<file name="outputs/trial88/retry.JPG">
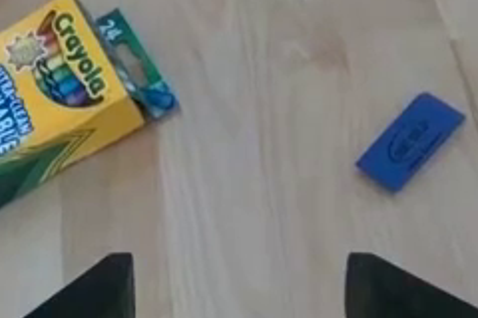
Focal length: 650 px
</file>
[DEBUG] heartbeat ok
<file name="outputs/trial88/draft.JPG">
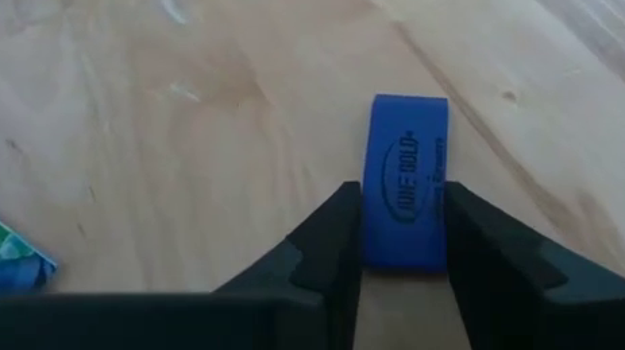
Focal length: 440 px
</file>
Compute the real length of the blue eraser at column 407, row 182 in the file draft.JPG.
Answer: I'd say 4.3 cm.
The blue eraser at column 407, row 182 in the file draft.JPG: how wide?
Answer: Close to 1.9 cm.
